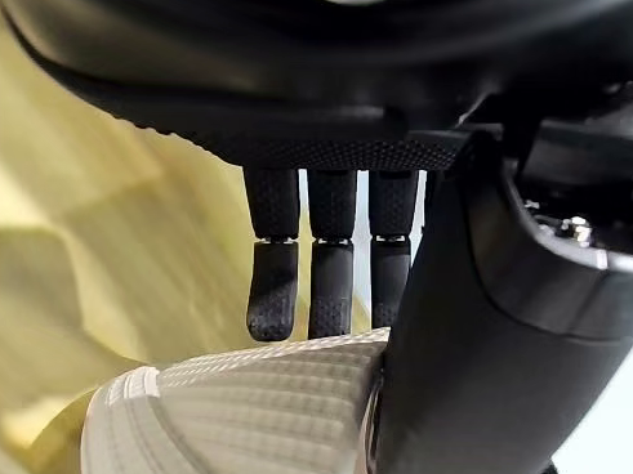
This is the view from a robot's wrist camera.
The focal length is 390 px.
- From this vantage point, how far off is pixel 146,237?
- 20.5 cm
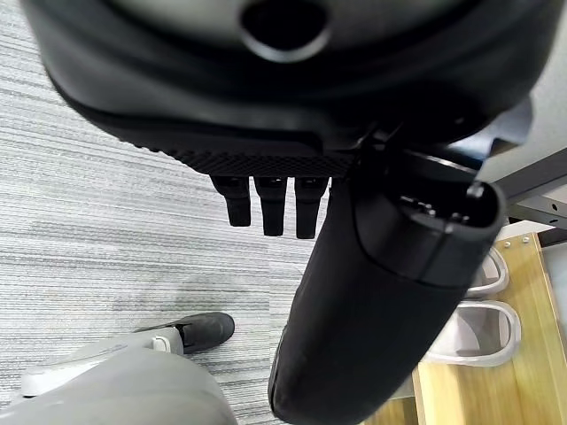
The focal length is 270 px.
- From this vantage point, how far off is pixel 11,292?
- 47.6 cm
